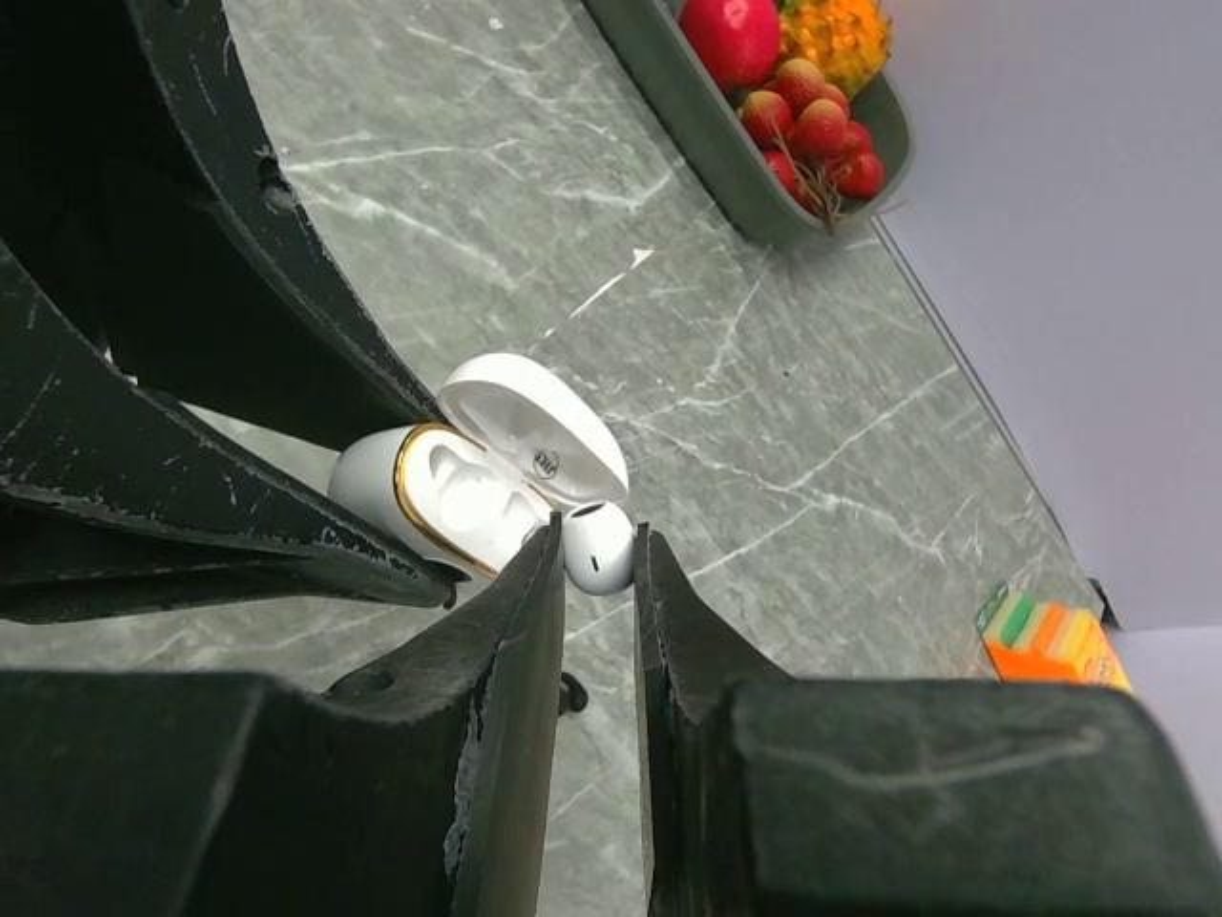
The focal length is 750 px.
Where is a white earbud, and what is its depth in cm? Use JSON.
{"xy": [596, 533], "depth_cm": 14.3}
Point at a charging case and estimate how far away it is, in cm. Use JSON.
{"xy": [464, 488], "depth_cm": 14.8}
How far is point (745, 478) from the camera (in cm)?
52.6
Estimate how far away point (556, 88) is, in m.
0.510
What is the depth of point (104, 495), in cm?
8.9
